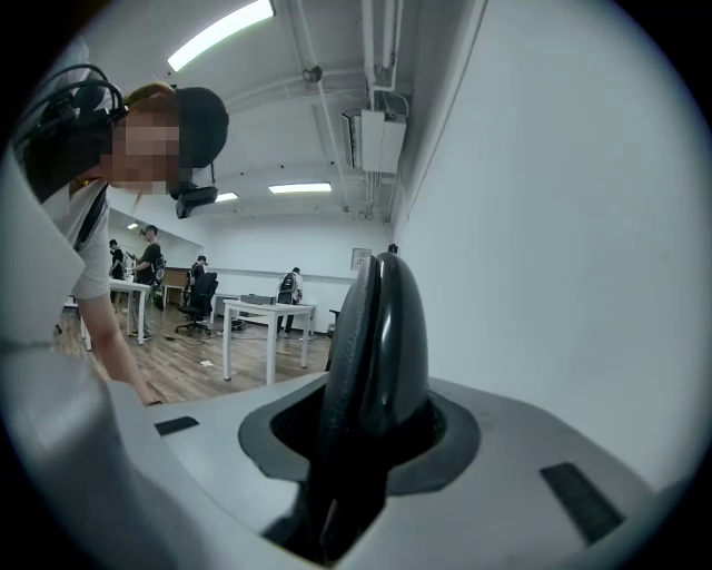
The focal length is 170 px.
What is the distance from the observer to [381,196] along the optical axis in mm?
3452

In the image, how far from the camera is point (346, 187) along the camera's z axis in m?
3.28

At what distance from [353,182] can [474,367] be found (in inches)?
139.90

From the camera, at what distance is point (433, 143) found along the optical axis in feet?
3.61

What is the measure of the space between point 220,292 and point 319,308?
3505 millimetres

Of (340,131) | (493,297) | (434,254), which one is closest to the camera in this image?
(493,297)

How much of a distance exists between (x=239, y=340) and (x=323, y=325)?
79.25 inches

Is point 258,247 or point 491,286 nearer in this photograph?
point 491,286

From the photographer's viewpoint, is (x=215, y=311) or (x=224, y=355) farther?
(x=215, y=311)

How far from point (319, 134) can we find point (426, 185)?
7.235ft

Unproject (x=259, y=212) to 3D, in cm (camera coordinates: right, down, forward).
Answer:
(-293.2, -218.4, 433.1)

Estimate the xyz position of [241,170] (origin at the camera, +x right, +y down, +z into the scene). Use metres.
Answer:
(-2.703, -2.662, 2.977)

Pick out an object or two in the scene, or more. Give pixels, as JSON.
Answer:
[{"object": "white wall", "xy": [556, 222]}]

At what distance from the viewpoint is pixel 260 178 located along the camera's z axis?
3258 millimetres

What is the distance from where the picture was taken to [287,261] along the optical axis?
4.36 meters

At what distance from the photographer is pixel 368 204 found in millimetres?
3664

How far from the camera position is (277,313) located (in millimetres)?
1264

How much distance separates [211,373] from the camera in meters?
1.24
